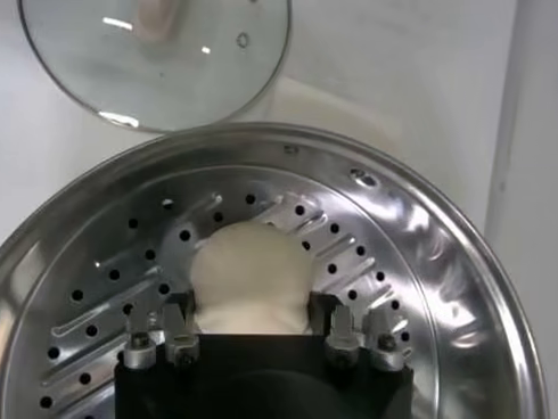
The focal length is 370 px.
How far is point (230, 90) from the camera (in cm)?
40.6
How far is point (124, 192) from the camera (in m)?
0.220
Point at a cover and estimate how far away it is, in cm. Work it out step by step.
Position in the image: (155, 70)
Edge pixels: (43, 66), (279, 66)
Size in the image = 279 - 43 = 236 px
True size ≈ 24.8 cm
Depth = focal length × true size / size in the image = 370 × 24.8 / 236 = 38.9 cm
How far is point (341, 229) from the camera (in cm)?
25.3
